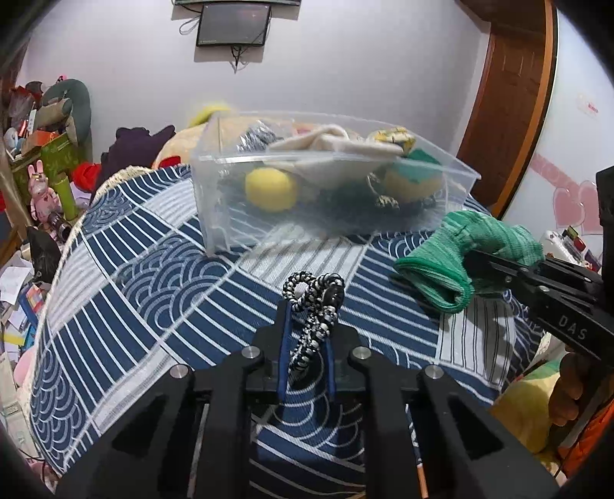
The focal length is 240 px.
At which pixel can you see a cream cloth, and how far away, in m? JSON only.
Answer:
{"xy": [330, 144], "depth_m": 0.150}

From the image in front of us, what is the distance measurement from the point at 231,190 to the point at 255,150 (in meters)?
0.083

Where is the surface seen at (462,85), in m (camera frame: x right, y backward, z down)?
(1.415, -1.411, -1.492)

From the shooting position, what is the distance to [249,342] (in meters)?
0.122

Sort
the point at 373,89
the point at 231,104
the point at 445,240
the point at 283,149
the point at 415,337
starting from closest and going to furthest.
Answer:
1. the point at 415,337
2. the point at 445,240
3. the point at 283,149
4. the point at 231,104
5. the point at 373,89

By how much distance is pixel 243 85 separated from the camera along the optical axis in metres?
1.145

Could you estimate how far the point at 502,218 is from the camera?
102.4cm

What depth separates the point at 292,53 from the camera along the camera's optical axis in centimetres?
107.7

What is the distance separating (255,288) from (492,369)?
17.6cm

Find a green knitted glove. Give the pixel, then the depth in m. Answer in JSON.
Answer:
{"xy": [438, 269], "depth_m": 0.137}

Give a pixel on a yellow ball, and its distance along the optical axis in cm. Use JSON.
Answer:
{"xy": [271, 190], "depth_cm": 14.4}

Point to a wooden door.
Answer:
(507, 100)

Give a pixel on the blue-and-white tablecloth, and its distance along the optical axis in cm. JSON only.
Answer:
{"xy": [154, 276], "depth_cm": 14.3}

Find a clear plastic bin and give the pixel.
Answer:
(215, 204)

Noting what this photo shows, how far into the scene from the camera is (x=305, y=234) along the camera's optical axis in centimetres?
18.2

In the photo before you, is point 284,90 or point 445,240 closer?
point 445,240

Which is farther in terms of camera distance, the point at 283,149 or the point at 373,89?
the point at 373,89

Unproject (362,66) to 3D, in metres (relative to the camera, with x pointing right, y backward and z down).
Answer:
(0.369, -1.225, -1.231)

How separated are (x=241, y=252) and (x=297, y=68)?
149.6 centimetres

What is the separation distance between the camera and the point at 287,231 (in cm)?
17.5

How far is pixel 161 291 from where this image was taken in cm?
13.6

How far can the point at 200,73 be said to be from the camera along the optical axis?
1.003 m

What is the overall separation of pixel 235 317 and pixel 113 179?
0.302 metres
